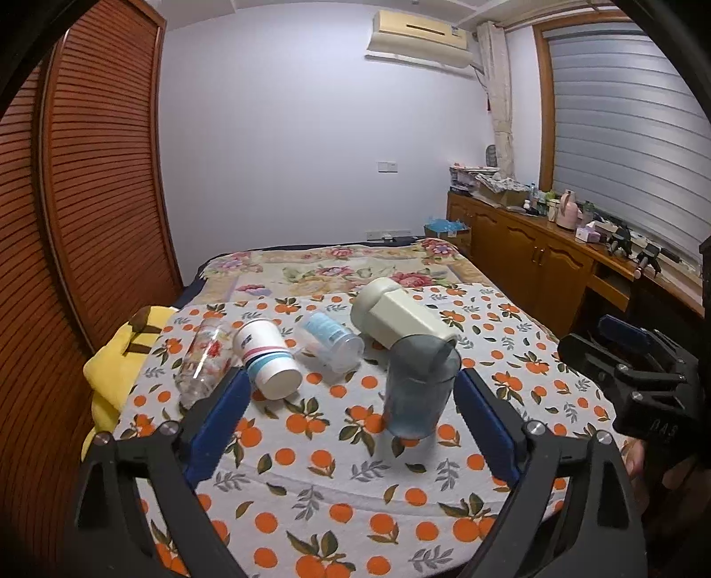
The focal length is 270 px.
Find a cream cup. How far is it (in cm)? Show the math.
Location: (400, 318)
Endpoints: (384, 346), (418, 303)
Size in the image = sqrt((418 - 384)^2 + (346 - 303)^2) = 55 px
Physical size: about 7.1 cm
Distance = focal length * physical size / size in the image = 270 * 7.1 / 55 = 34.9 cm
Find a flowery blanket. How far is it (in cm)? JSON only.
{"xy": [329, 267], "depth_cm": 130.0}
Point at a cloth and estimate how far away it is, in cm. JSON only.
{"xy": [311, 480], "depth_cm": 21.2}
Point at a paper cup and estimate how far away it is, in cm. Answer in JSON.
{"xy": [267, 358], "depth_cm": 28.8}
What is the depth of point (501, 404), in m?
0.083
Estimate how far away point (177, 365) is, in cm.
33.2
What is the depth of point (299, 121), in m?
1.765
